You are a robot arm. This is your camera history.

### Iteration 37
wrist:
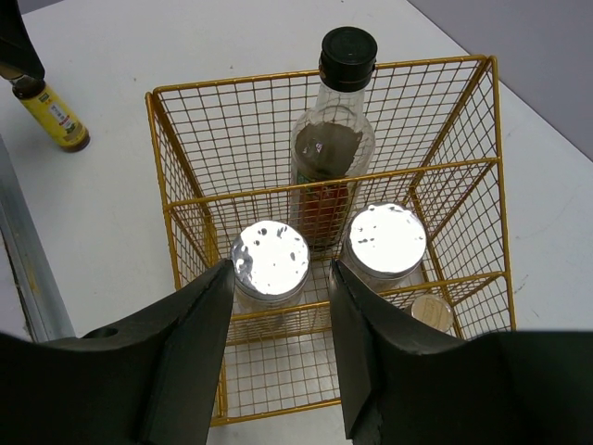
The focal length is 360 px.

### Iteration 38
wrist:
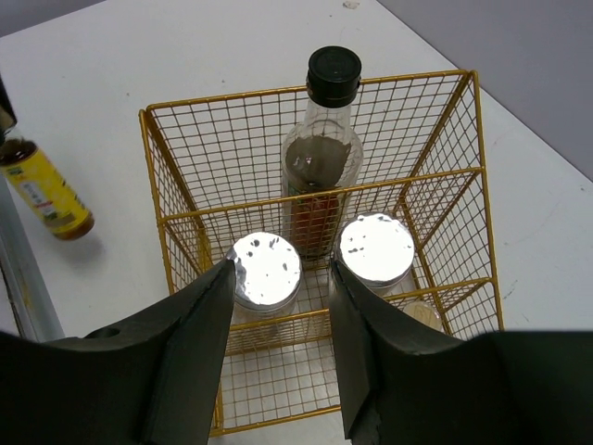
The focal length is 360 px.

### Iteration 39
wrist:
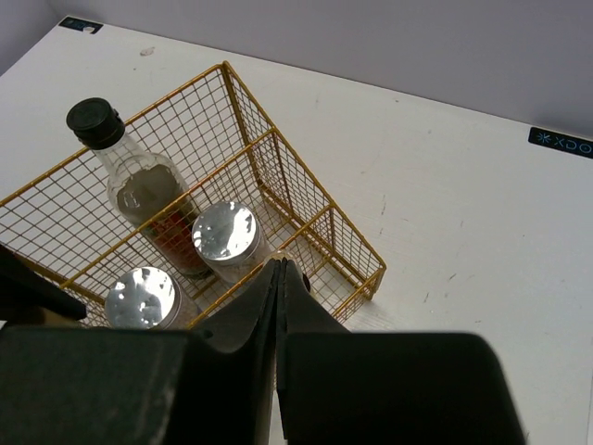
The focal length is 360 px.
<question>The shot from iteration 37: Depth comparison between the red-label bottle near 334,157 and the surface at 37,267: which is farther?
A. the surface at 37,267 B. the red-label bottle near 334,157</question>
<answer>A.</answer>
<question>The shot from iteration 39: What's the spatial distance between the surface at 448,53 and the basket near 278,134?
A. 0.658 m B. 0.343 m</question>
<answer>B.</answer>
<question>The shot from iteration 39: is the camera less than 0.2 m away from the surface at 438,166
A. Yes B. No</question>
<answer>B.</answer>
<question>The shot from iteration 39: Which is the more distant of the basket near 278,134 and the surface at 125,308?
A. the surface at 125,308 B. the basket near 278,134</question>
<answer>B.</answer>
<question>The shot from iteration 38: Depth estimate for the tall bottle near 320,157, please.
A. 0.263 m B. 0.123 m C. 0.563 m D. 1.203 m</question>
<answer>A.</answer>
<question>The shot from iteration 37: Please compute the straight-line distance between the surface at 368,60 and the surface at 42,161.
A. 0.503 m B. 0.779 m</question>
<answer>A.</answer>
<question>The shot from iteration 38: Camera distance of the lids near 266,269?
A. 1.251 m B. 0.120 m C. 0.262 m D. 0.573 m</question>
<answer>C.</answer>
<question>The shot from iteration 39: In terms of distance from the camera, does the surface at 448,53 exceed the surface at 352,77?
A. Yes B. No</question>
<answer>B.</answer>
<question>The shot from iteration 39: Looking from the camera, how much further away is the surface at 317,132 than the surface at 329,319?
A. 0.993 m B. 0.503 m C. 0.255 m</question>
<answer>B.</answer>
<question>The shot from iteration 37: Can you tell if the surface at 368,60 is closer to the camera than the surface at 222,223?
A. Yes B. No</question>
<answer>A.</answer>
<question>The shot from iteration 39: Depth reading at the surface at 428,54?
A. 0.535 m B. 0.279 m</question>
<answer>A.</answer>
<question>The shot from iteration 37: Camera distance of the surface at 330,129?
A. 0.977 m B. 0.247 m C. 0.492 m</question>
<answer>B.</answer>
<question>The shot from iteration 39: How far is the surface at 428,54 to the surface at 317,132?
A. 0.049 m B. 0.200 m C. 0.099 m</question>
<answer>B.</answer>
